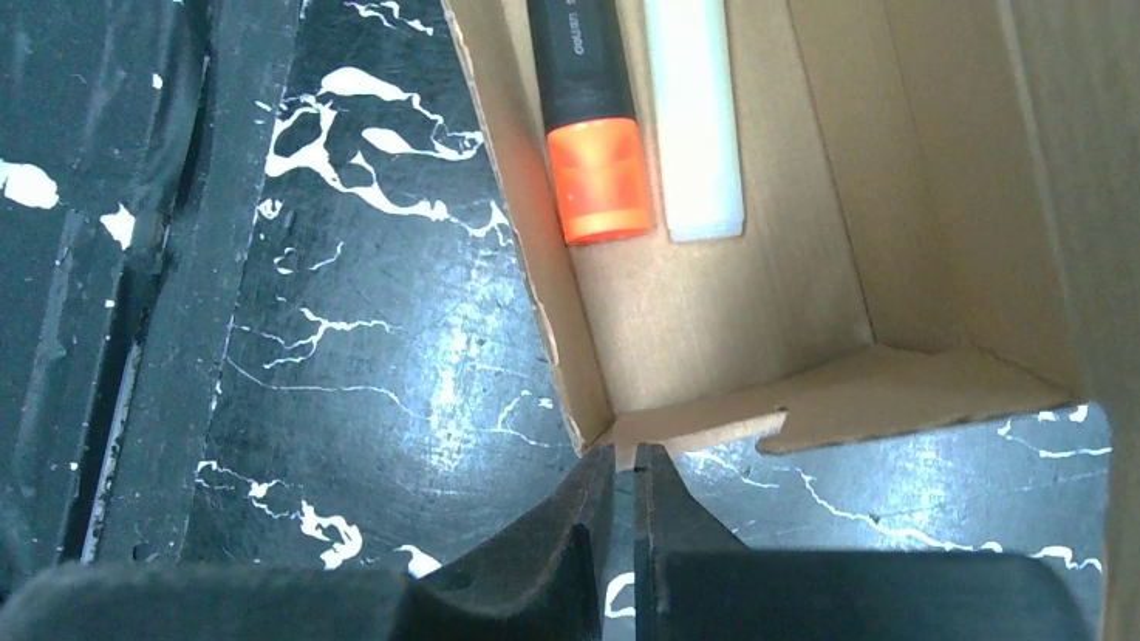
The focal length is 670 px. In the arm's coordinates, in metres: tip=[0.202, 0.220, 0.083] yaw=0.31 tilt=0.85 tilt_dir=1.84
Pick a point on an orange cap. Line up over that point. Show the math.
Orange cap: at (594, 147)
Spot straight below the gripper: (619, 430)
Gap right in the image ≈ -0.007 m
Gap up in the image ≈ 0.083 m
Image right, in the arm's axes = (cos(yaw), sin(yaw)) = (cos(0.31), sin(0.31)) = (0.952, 0.305)
Image up, in the arm's axes = (-sin(yaw), cos(yaw)) = (-0.305, 0.952)
Move = gap right × image right + gap up × image up = -0.007 × (0.952, 0.305) + 0.083 × (-0.305, 0.952) = (-0.032, 0.077) m
Target = tip + move = (0.202, 0.220) + (-0.032, 0.077) = (0.170, 0.297) m
Length of the move = √((-0.032)² + 0.077²) = 0.083 m
Lined up before moving (within 0.02 m)? 0.083 ≥ 0.02, so no
